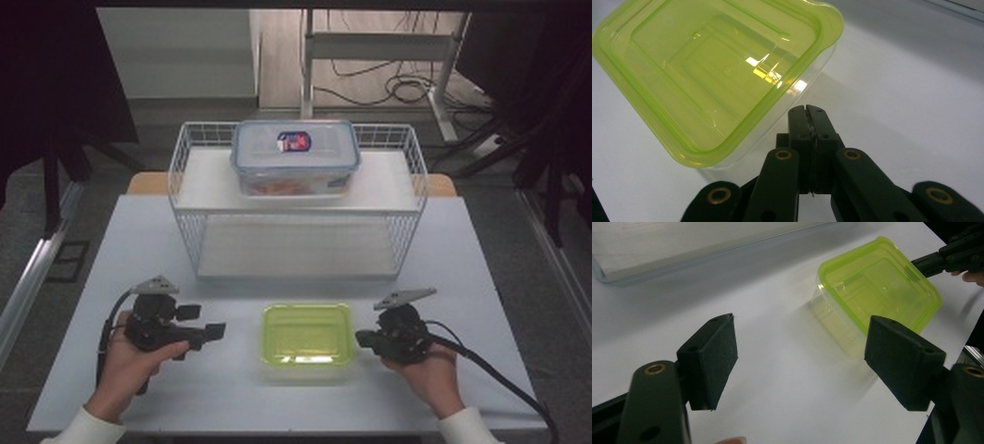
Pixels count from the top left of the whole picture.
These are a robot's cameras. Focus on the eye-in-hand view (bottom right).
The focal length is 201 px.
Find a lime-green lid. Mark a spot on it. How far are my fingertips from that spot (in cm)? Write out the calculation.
Where the fingertips would meet: at (805, 346), depth ≈ 11.4 cm
Lime-green lid: at (879, 281), depth ≈ 23.1 cm
Forward = object depth - fingertip depth = 23.1 - 11.4 = 11.7 cm
Right of the fingertips ≈ 9.5 cm
Down from the fingertips ≈ -6.7 cm
Distance = sqrt(forward^2 + right^2 + down^2) = sqrt(11.7^2 + 9.5^2 + (-6.7)^2) = 16.5 cm
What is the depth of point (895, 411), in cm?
20.8
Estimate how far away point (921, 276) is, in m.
0.24
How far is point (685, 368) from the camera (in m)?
0.07
